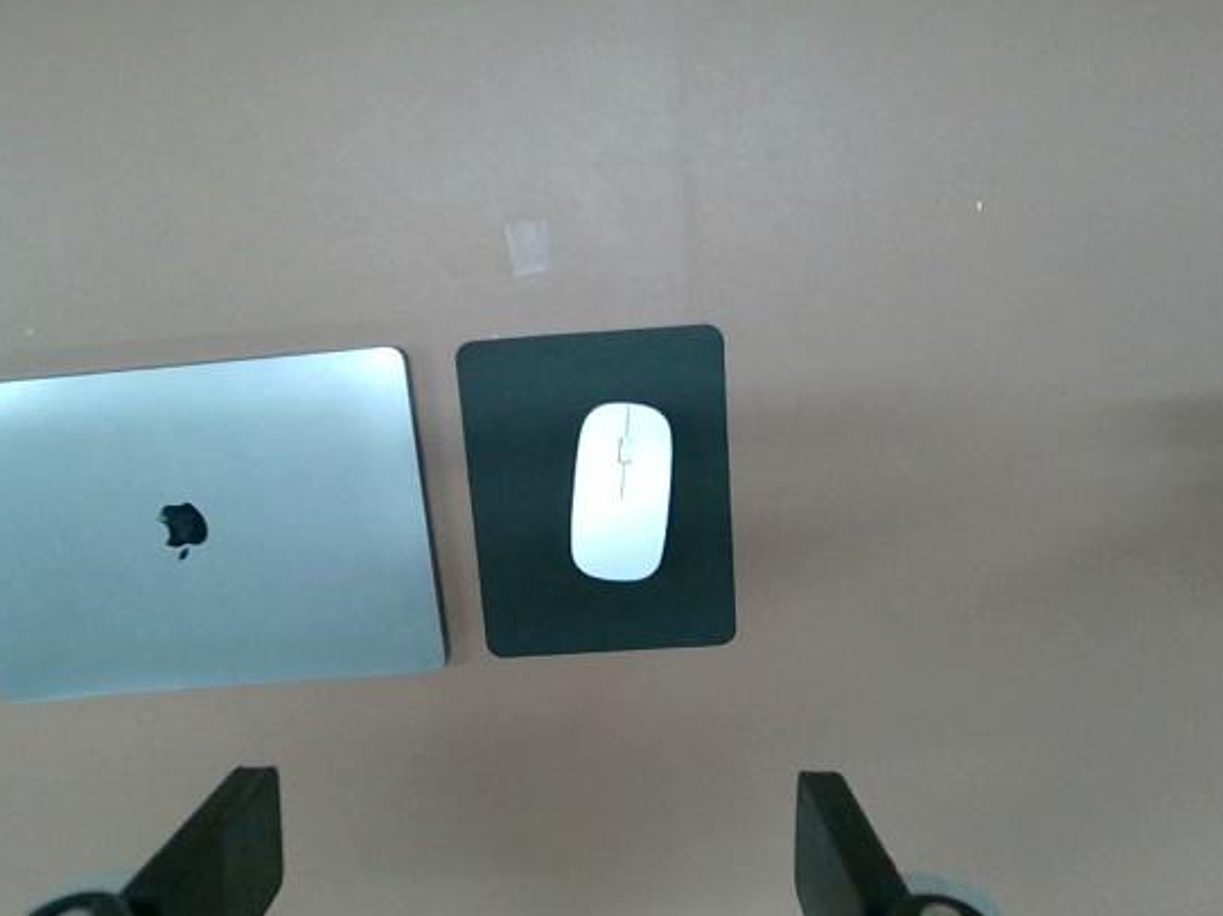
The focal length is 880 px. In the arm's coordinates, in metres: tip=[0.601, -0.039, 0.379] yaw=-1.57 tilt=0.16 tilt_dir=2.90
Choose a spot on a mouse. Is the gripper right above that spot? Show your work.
Mouse: at (626, 441)
Going straight down, the gripper lands at: (601, 415)
Offset right in the picture ≈ 0.015 m
Offset up in the picture ≈ -0.016 m
Picture right, in the arm's axes = (cos(yaw), sin(yaw)) = (cos(-1.57), sin(-1.57)) = (0.001, -1.000)
Picture up, in the arm's axes = (-sin(yaw), cos(yaw)) = (1.000, 0.001)
Move = offset right · picture right + offset up · picture up = 0.015 · (0.001, -1.000) + (-0.016) · (1.000, 0.001) = (-0.016, -0.015) m
New position = tip + move = (0.601, -0.039) + (-0.016, -0.015) = (0.585, -0.054) m
Length of the move = √((-0.016)² + (-0.015)²) = 0.022 m
Lined up (within 0.02 m)? 0.022 ≥ 0.02, so no
